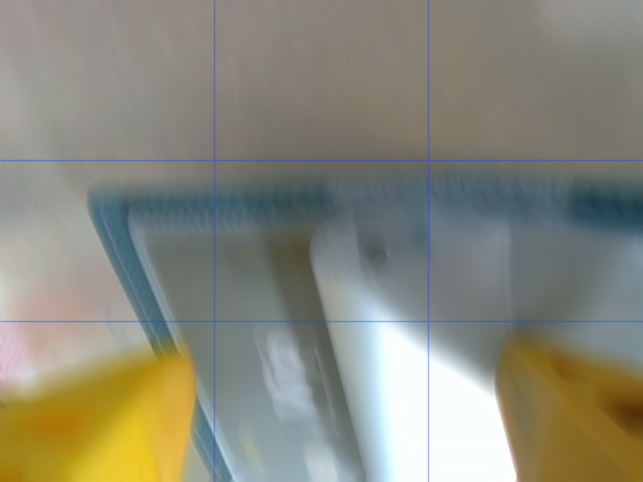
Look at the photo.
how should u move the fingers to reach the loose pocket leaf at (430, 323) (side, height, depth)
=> Right: 1.4 centimetres; up: 1.5 centimetres; back: 0.3 centimetres
